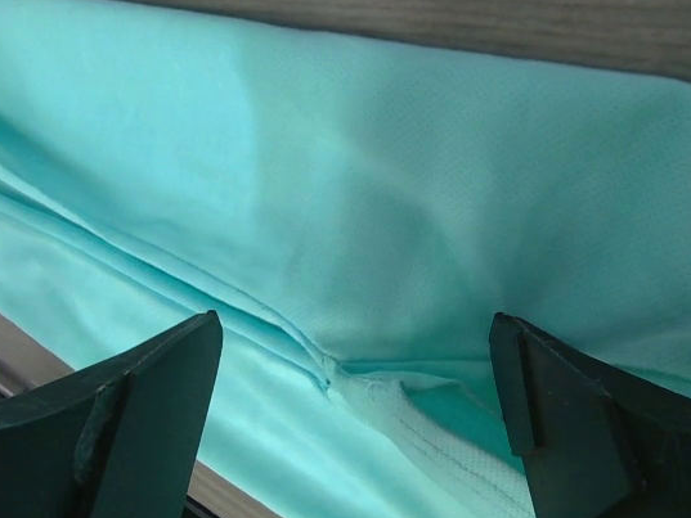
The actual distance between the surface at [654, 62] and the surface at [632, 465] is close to 0.090 meters.
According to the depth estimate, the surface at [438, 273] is 0.158 meters from the camera.
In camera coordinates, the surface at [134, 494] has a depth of 0.094 meters.
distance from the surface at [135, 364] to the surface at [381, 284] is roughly 0.090 meters
